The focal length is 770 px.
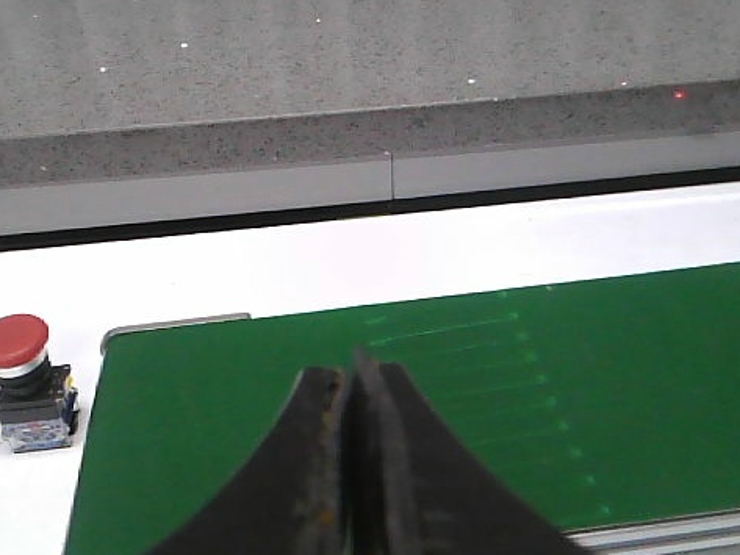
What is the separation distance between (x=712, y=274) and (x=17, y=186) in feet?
1.56

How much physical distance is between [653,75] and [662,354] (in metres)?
0.28

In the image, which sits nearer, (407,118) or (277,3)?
(407,118)

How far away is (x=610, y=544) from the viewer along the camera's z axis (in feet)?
1.05

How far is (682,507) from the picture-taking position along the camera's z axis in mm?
320

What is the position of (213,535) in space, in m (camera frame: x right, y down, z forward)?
(-0.014, 0.023, 0.071)

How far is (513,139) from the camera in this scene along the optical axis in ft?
1.92

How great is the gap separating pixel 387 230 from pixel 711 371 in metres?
0.28

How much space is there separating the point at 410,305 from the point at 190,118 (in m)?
0.24

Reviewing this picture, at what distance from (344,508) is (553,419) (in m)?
0.26

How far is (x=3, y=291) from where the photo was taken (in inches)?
21.85

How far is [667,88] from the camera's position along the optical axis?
0.57 m

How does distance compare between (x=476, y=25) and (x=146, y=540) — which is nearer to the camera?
(x=146, y=540)

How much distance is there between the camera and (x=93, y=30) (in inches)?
27.34

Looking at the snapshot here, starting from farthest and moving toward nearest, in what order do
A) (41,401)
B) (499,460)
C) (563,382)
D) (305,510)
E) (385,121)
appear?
(385,121) → (41,401) → (563,382) → (499,460) → (305,510)

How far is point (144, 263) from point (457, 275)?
0.768 ft

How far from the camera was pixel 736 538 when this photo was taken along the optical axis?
319 millimetres

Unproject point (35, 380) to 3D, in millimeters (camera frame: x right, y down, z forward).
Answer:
(-181, 56, 415)

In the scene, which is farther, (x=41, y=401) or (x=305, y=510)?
(x=41, y=401)

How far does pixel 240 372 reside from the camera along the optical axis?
1.271 feet

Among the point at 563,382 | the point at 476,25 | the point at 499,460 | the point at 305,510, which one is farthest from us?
the point at 476,25

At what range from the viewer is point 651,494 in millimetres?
325

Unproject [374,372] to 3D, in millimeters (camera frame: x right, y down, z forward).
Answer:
(1, 14, 116)
